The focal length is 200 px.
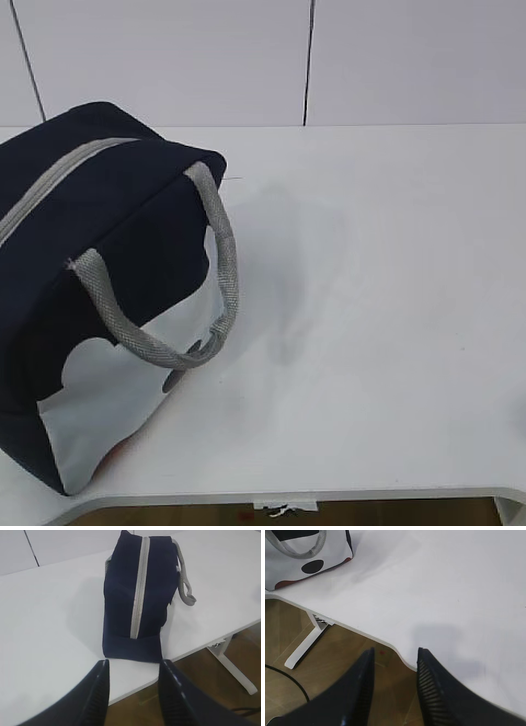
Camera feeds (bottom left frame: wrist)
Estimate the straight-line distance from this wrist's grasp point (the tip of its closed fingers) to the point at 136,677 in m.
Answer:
0.33

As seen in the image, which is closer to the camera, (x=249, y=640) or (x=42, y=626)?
(x=42, y=626)

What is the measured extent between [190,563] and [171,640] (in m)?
0.39

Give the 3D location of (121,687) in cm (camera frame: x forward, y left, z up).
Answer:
(42.0, 1.8, -13.8)

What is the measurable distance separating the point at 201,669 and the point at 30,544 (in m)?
1.16

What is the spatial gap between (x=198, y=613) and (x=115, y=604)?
307 mm

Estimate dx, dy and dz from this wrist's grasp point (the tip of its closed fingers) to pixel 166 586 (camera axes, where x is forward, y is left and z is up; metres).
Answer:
(0.216, -0.058, 0.091)

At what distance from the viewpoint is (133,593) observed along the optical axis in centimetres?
33.4

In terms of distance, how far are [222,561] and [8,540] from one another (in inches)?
29.80

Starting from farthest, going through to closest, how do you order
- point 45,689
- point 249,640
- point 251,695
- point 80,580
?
point 249,640 > point 251,695 > point 80,580 > point 45,689

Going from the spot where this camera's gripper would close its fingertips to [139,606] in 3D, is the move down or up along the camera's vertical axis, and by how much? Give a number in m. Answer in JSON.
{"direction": "up", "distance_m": 0.056}

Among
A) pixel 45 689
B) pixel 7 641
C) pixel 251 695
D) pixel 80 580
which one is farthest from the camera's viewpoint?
pixel 251 695

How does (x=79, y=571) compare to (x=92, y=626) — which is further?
(x=79, y=571)

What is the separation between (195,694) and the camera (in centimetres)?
8.0

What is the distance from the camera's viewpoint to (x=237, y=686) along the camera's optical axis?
1.22m

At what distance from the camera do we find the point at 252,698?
3.827 feet

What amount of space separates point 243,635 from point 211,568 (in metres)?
0.98

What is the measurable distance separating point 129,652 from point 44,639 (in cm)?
23.6

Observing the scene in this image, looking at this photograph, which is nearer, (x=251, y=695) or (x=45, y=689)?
(x=45, y=689)

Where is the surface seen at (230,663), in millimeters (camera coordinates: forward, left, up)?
(1288, -637, -270)

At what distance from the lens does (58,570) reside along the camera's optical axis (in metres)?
0.74

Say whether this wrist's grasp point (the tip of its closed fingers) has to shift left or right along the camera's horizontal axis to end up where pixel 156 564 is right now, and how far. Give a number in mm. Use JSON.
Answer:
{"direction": "right", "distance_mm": 43}

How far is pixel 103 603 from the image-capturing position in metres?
0.60

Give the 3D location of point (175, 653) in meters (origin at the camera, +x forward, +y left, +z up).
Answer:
(0.473, -0.107, -0.076)

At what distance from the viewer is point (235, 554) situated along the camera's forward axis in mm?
795

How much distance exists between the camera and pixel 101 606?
0.60m

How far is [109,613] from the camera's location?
0.36 meters
